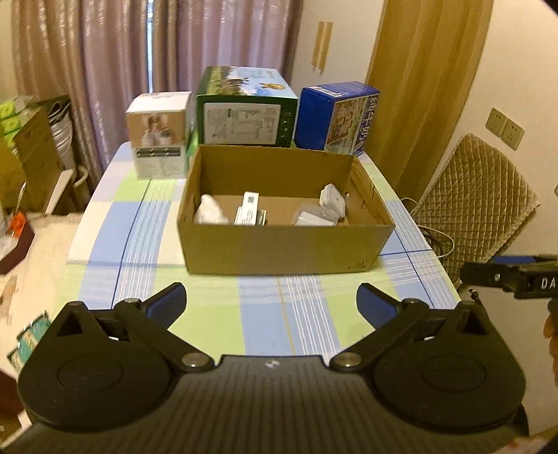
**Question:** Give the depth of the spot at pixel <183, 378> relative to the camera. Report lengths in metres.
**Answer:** 0.052 m

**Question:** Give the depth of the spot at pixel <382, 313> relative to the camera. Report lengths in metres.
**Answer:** 0.104 m

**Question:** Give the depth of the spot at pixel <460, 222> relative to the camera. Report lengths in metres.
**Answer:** 0.823 m

